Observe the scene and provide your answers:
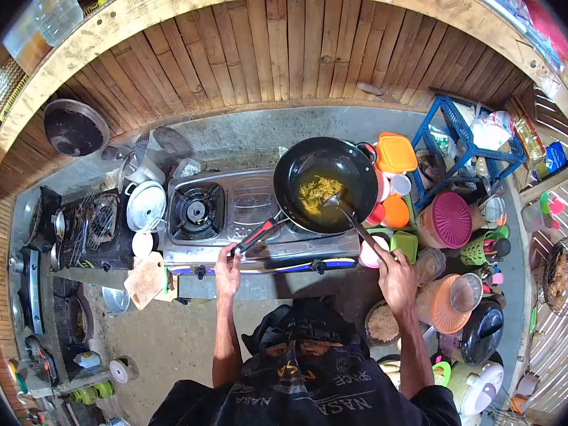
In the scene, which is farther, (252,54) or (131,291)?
(131,291)

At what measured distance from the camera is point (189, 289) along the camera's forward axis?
0.772m

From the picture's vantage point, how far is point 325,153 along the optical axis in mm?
642

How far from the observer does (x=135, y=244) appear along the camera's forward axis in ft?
3.264

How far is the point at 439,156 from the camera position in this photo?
637mm

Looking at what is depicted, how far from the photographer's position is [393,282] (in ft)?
1.276

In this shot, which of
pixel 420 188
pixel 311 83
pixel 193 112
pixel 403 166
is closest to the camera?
pixel 311 83

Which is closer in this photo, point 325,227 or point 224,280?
point 224,280

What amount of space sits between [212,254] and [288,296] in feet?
1.019

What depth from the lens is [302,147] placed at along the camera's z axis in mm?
643

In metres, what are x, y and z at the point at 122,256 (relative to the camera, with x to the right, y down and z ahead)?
(-0.680, 0.176, 0.715)

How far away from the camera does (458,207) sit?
0.625 metres

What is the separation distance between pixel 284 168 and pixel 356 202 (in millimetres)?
251

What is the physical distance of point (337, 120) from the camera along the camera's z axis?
28.88 inches

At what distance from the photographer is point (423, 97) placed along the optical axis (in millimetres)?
572

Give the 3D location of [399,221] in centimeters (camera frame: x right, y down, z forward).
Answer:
(43.8, 2.9, 74.2)

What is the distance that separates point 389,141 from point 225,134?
2.028ft

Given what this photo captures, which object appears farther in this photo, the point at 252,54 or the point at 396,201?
the point at 396,201

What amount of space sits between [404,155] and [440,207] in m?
0.235

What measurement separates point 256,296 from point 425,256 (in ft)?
2.182

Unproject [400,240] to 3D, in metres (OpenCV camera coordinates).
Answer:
(0.431, 0.099, 0.721)

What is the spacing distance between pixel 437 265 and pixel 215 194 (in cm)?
88.6

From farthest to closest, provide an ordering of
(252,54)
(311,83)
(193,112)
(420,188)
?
(420,188) → (193,112) → (311,83) → (252,54)
